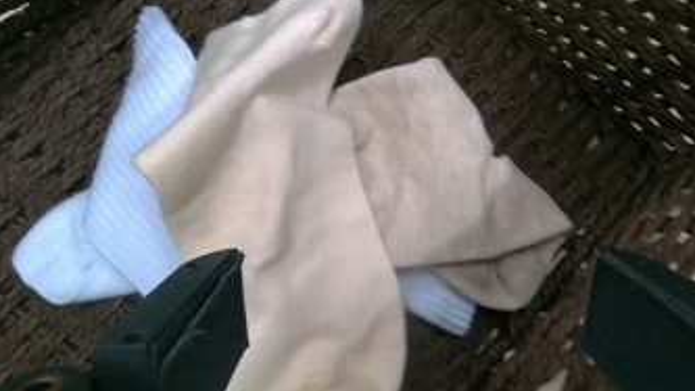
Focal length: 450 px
the beige sock at 470,220 measured width ... 5.8 centimetres
the beige sock at 470,220 actual length ... 11.8 centimetres
